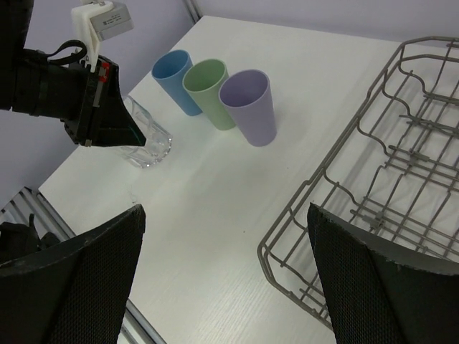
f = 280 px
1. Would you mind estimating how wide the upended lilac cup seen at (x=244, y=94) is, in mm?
77
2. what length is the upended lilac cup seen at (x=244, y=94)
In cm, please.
13.6
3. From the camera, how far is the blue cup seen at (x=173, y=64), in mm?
608
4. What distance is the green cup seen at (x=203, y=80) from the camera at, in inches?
22.1
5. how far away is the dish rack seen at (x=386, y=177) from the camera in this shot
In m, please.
0.434
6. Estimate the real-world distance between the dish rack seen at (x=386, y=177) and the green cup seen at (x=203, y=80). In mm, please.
375
